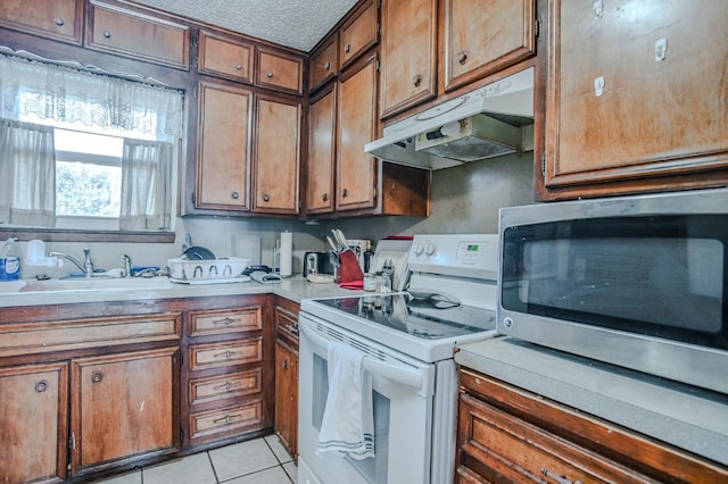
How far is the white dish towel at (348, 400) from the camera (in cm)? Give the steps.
Opposite edges: (355, 348), (344, 455)
Real size ~ 33.4 cm
Apparent size = sqrt((355 - 344)**2 + (455 - 348)**2) = 108 px
Focal length ~ 370 px
Depth = focal length * real size / apparent size = 370 * 33.4 / 108 = 114.4 cm
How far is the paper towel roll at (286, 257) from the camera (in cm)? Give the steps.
Opposite edges: (286, 230), (285, 277)
Real size ~ 31.6 cm
Apparent size = sqrt((286 - 285)**2 + (277 - 230)**2) = 47 px
Depth = focal length * real size / apparent size = 370 * 31.6 / 47 = 248.8 cm
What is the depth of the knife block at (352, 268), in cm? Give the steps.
Opposite edges: (350, 249), (350, 283)
Real size ~ 19.6 cm
Apparent size = 283 - 249 = 34 px
Depth = focal length * real size / apparent size = 370 * 19.6 / 34 = 213.3 cm
